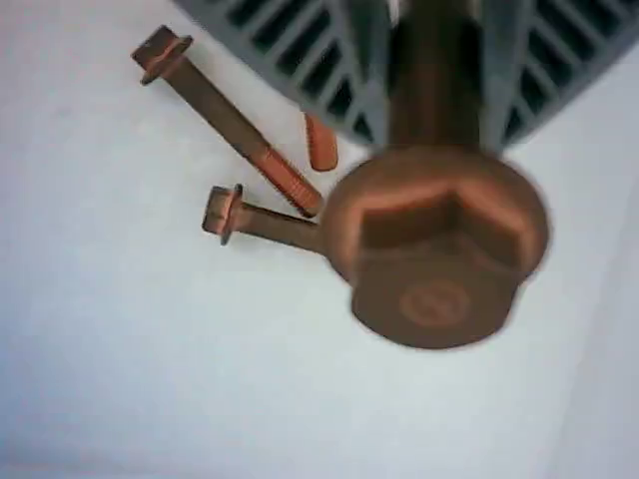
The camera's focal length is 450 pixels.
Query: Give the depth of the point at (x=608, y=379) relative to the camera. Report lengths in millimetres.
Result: 287
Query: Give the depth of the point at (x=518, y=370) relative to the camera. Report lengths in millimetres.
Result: 293
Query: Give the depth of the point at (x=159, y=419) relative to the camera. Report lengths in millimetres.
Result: 298
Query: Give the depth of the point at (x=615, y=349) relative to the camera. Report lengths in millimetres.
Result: 293
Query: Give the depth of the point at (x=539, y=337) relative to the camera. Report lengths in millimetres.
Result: 298
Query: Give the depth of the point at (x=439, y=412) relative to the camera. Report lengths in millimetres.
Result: 289
